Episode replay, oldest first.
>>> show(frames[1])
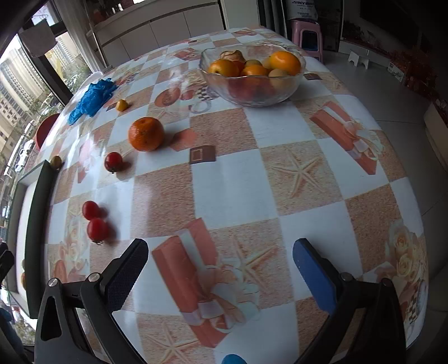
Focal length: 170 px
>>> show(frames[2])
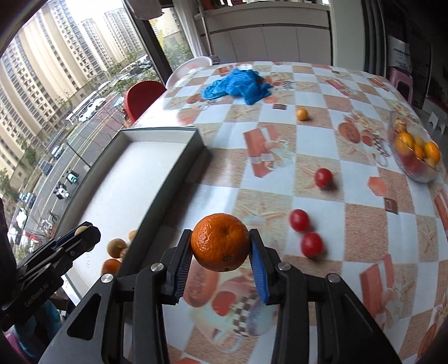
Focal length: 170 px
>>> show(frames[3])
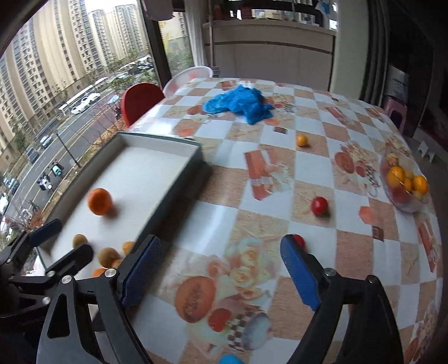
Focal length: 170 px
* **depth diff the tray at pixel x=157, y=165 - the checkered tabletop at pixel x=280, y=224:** 8.1 centimeters
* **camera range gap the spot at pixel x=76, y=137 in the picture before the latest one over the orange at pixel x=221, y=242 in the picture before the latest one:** 214.7 centimeters
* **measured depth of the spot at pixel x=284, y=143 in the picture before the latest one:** 22.4 centimeters
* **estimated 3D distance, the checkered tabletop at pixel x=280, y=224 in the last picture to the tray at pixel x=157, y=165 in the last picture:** 20.7 centimeters
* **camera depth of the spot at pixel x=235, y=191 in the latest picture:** 22.3 centimeters
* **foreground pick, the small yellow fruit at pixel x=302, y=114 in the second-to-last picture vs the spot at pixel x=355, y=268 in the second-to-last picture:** The spot at pixel x=355, y=268 in the second-to-last picture
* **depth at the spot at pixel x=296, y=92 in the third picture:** 41.6 centimeters
